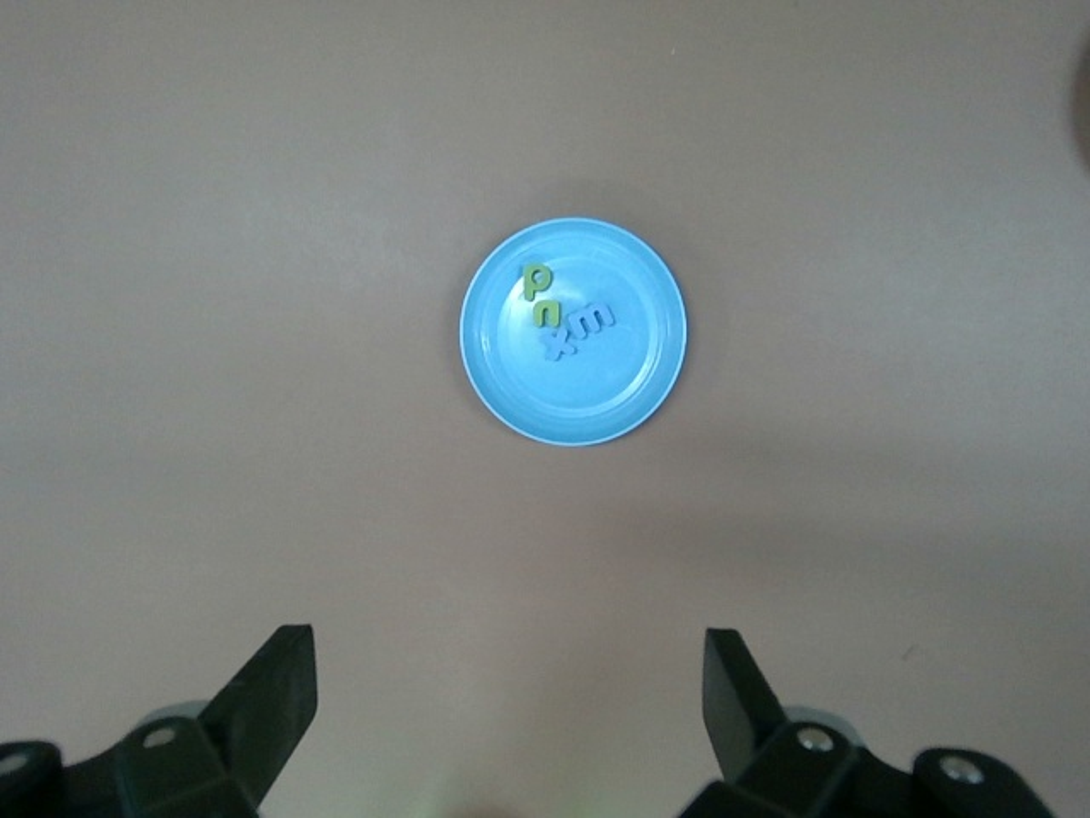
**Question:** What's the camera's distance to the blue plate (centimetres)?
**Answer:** 59.9

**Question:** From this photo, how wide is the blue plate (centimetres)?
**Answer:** 19.9

